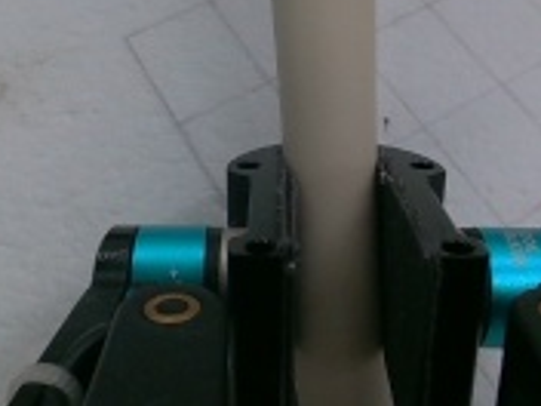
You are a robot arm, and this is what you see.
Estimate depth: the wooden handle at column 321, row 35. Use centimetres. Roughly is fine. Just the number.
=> 9
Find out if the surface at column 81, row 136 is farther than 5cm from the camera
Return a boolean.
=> True
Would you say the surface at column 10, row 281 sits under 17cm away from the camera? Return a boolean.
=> True
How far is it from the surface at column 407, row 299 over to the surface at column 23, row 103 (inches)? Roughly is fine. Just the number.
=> 3
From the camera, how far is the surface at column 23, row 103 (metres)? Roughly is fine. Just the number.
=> 0.13
